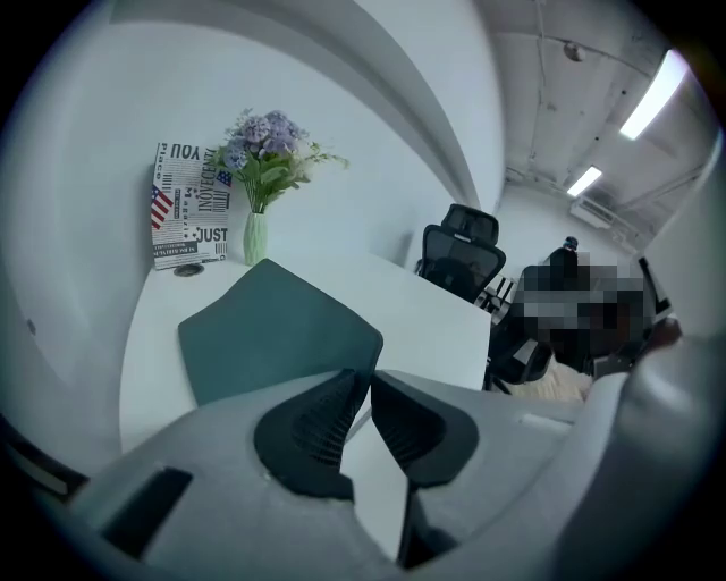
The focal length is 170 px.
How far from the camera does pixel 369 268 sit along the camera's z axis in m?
0.60

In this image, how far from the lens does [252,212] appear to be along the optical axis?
1.053 ft

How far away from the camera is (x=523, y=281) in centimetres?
75.5

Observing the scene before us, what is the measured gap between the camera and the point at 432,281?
1.12 metres

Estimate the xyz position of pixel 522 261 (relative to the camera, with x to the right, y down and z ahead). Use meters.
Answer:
(3.604, -0.610, 3.054)

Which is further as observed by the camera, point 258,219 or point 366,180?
point 366,180

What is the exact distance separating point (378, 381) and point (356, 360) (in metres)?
0.02

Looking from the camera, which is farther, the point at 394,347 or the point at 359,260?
the point at 359,260

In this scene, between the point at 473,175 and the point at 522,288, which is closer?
the point at 522,288

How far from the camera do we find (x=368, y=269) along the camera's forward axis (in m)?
0.59

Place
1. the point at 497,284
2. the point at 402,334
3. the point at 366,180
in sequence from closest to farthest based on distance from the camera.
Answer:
the point at 402,334 → the point at 366,180 → the point at 497,284

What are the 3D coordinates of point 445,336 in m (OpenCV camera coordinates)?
(0.169, 0.100, 0.329)

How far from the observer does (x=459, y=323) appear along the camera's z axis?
402 mm

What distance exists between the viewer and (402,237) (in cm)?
99.5

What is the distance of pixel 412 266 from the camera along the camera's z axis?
129.7 cm

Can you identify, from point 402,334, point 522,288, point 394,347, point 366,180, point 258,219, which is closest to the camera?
point 394,347

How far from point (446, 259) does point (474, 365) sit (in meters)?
0.85

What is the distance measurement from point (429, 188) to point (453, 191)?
1.642ft

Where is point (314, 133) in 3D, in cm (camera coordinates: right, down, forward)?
(-14.0, -44.5, 38.2)

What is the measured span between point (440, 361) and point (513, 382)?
1082mm

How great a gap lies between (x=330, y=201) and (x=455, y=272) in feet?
2.73

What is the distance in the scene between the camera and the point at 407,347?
268 millimetres

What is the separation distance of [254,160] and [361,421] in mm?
412
